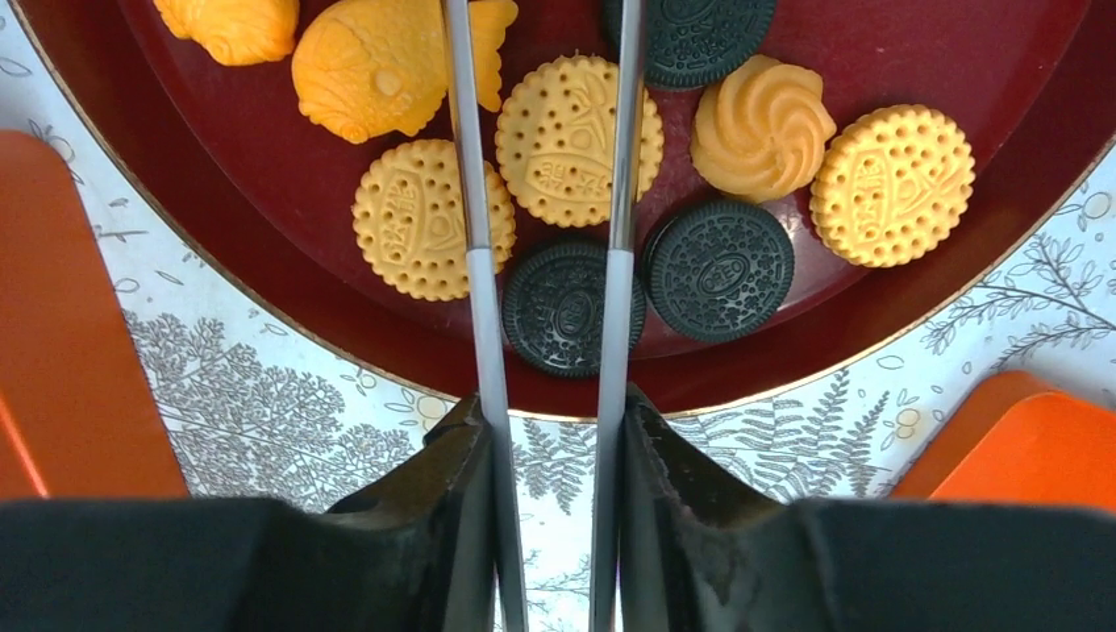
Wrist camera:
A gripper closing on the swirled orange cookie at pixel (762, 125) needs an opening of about 0.038 meters.
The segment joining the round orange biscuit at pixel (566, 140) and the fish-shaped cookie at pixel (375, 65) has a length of 0.054 meters.
